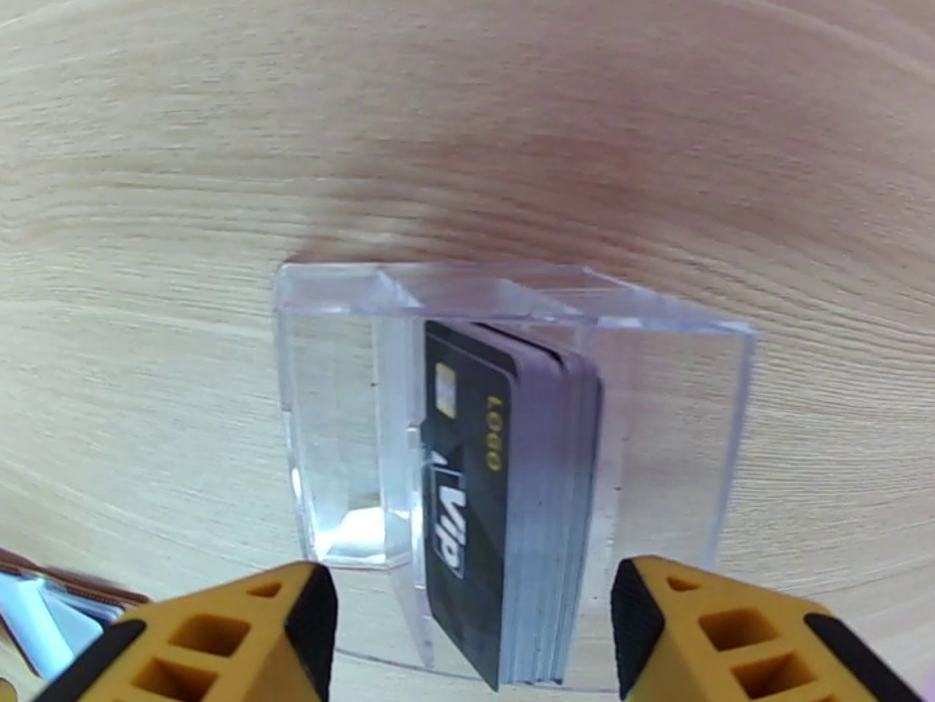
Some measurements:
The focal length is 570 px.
Operator: How far ahead, along the approach direction, is the case @ (672,359) from the gripper fingers? (Unit: millimetres)
Robot: 81 millimetres.
Operator: What lateral offset do the fingertips have to make up to be aligned with the case @ (672,359)? (Unit: millimetres)
Robot: 61 millimetres to the right.
